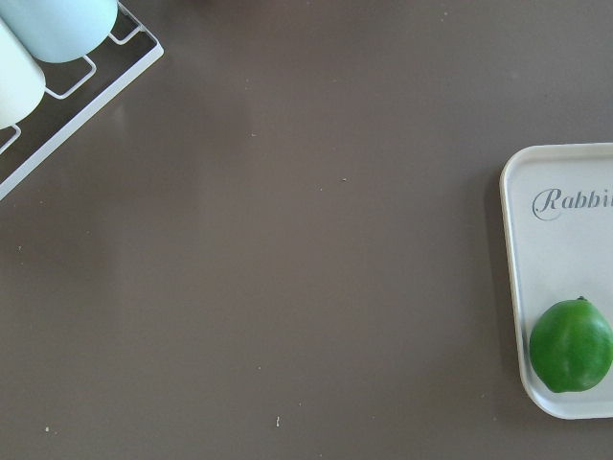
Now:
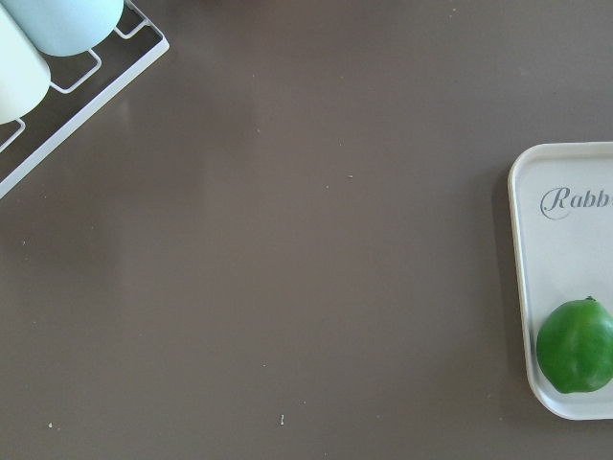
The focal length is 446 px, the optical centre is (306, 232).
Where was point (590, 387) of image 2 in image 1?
[582, 386]
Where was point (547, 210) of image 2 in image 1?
[539, 211]
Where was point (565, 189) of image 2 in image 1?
[556, 190]
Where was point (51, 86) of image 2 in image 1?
[46, 92]
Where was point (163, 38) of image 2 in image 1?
[157, 44]
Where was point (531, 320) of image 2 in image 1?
[523, 321]
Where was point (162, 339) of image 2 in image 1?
[158, 343]
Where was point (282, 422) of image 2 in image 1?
[278, 424]
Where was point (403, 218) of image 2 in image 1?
[397, 220]
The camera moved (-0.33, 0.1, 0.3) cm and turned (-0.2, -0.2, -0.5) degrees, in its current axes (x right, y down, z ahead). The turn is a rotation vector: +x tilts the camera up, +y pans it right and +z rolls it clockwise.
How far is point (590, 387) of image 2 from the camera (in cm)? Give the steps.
Same point in image 1: (582, 386)
Lens distortion: small
Corrected for the turn = (582, 386) rotated by (0.2, 0.2, 0.5) degrees = (582, 387)
Parallax in x = 582 − 590 = -8 px, too small to triangulate
Estimated depth ≈ 31.4 cm
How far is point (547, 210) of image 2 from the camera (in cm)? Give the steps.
Same point in image 1: (539, 211)
Lens distortion: small
Corrected for the turn = (539, 211) rotated by (0.2, 0.2, 0.5) degrees = (541, 211)
Parallax in x = 541 − 547 = -6 px, too small to triangulate
Estimated depth ≈ 37.3 cm
